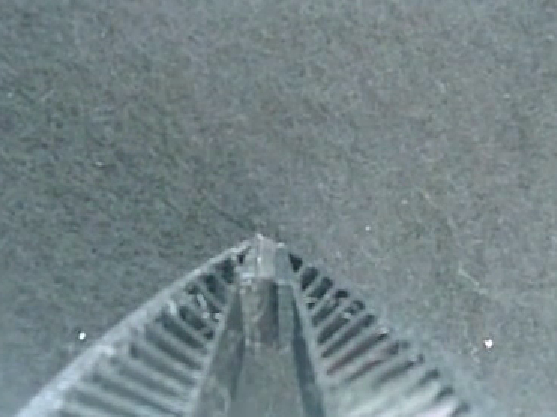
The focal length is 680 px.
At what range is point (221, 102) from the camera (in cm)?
14.1

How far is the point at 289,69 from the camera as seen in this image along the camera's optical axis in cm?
14.1

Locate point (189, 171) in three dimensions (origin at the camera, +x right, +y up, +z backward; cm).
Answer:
(-1.8, 0.8, -14.1)

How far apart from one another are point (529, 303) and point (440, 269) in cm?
1.9

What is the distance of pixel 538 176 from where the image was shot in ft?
0.45

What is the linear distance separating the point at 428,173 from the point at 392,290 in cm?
2.5

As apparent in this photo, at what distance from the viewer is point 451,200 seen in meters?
0.14

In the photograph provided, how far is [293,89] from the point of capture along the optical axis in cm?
14.1

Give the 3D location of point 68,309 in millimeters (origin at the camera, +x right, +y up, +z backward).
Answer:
(-42, -20, -140)

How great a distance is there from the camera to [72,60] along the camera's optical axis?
141 millimetres

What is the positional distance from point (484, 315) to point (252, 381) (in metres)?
0.05

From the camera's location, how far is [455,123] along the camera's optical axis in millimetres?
140

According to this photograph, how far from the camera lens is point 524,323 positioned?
5.40 inches

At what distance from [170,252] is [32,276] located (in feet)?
0.09

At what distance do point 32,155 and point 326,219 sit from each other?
62mm

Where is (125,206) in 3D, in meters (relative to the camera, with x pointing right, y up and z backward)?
(-0.031, 0.001, -0.141)

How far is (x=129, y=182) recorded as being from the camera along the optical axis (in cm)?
14.1
